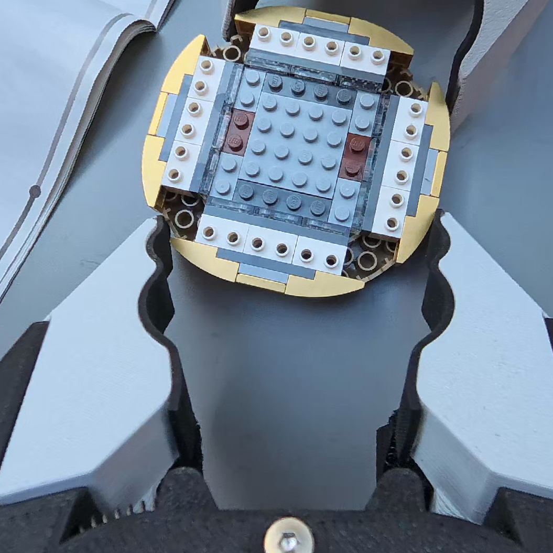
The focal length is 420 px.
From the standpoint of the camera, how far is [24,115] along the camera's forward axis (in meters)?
0.17

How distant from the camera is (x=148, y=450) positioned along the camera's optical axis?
0.07 meters

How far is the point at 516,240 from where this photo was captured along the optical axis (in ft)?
0.47

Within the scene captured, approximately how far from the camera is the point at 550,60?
149 mm

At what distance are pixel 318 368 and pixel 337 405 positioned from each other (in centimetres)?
1.4

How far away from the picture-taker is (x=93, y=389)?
0.08 meters

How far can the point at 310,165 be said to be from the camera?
13.8 centimetres

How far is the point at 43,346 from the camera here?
0.09 meters

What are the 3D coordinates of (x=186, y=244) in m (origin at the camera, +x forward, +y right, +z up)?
(0.139, -0.029, 0.011)

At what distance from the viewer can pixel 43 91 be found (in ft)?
0.53

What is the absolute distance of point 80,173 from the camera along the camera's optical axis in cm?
16.9

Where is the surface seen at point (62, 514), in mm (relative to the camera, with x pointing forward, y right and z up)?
(61, -29, -32)

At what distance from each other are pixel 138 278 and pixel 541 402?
87 millimetres

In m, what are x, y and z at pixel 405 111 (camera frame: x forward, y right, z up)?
(0.136, 0.044, 0.055)
